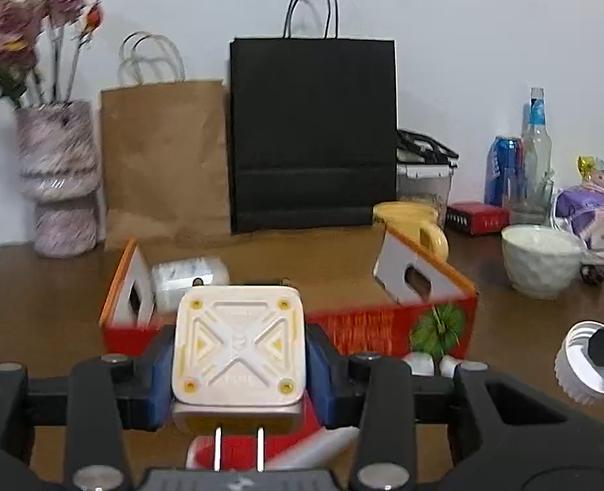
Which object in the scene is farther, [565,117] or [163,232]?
[565,117]

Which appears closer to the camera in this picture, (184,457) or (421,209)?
(184,457)

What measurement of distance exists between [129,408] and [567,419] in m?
0.089

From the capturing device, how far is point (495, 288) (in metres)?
0.618

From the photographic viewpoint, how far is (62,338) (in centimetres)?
47.0

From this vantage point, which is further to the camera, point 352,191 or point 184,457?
point 352,191

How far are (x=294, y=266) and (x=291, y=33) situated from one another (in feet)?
1.352

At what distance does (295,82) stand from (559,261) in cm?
45.0

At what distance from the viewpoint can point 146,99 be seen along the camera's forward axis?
0.723m

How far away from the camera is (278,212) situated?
0.750m

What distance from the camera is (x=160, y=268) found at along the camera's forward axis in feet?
1.820

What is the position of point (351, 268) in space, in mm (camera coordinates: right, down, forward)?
(65, 31, 643)

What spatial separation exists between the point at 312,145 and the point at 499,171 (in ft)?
1.308

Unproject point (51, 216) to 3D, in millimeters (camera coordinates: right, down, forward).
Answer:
(-390, -42, 690)

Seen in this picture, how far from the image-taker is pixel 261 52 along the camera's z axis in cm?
68.3

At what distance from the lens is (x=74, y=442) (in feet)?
0.218

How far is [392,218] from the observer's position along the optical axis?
664mm

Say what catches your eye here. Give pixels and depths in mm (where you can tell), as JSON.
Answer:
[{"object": "white ribbed lid", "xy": [586, 368], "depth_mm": 196}, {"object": "open red cardboard box", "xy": [363, 329], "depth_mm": 409}, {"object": "cream square charger plug", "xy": [239, 349], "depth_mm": 127}, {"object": "white packet", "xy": [190, 277]}]
